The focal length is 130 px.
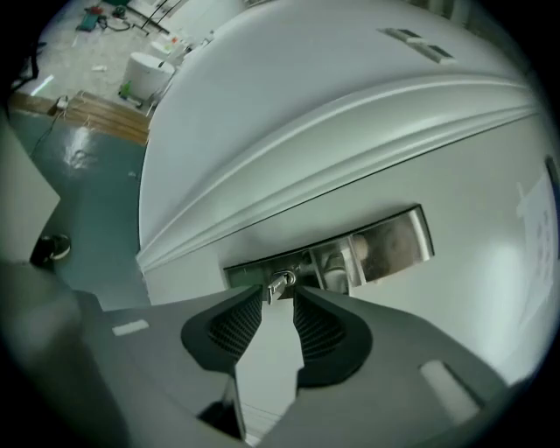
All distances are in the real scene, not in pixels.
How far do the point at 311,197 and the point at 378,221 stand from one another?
0.09m

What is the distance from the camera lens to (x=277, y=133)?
0.575 feet

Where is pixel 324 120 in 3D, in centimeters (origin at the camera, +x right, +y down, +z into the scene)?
(6.1, -14.0, 15.0)

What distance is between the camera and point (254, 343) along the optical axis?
0.22m

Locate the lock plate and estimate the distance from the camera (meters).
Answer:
(389, 243), 0.130 meters

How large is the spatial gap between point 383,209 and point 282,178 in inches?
5.71

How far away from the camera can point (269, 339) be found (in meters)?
0.20

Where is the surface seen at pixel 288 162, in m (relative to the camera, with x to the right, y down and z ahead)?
(0.012, -0.086, 0.180)

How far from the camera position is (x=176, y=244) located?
0.33 meters

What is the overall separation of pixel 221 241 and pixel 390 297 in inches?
11.72

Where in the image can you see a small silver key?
(280, 284)

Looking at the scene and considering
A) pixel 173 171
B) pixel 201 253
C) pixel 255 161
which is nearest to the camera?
pixel 255 161

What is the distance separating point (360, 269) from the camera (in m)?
0.14

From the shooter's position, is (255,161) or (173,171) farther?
(173,171)

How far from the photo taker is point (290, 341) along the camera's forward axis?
0.608ft

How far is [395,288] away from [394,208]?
104 millimetres

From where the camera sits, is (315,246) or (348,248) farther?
(315,246)

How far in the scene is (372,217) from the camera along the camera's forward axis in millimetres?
149

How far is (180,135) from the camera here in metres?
0.31
